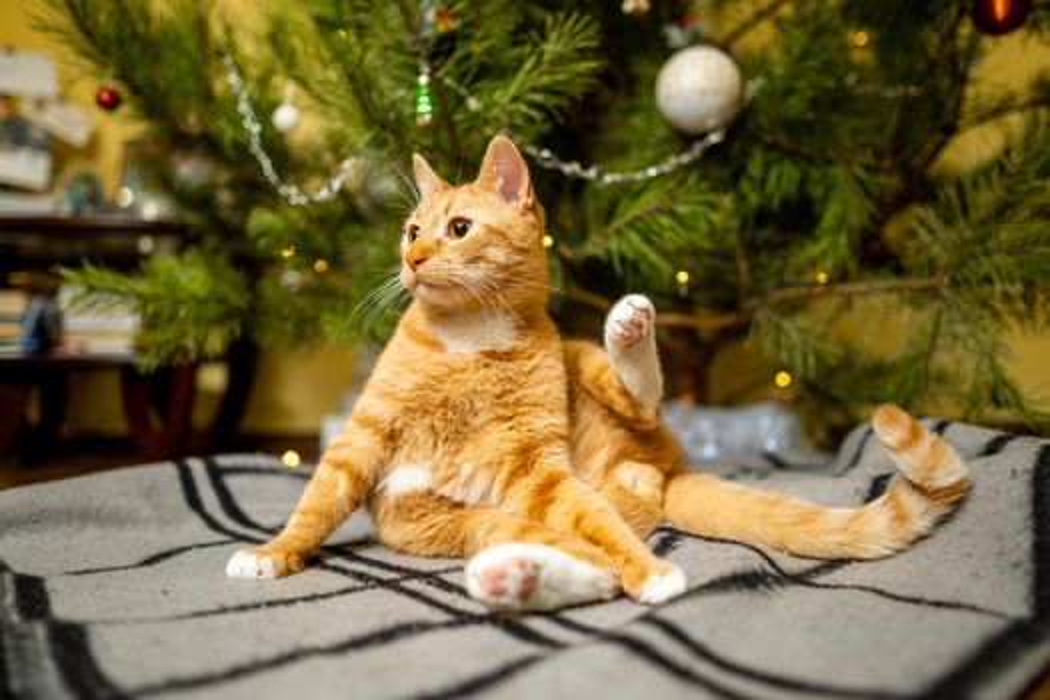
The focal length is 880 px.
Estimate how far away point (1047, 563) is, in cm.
52.1
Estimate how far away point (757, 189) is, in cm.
86.8
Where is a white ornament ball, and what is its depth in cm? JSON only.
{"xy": [699, 89], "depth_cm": 76.2}
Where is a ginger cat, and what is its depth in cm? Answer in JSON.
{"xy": [551, 431], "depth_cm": 63.8}
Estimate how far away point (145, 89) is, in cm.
84.2
